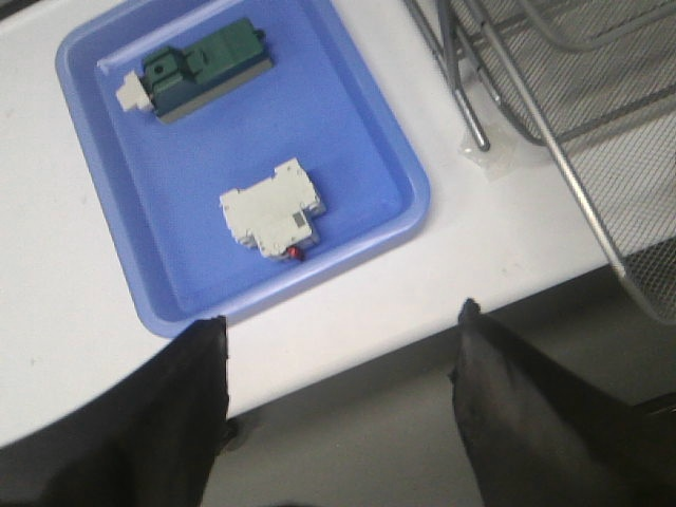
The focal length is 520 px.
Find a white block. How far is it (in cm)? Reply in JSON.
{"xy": [268, 208], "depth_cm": 40.8}
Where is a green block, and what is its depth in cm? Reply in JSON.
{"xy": [206, 68], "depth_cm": 45.8}
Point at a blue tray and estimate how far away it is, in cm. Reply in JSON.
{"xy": [349, 126], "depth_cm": 45.2}
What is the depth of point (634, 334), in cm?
110.1
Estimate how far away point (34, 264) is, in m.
0.486
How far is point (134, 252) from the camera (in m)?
0.437
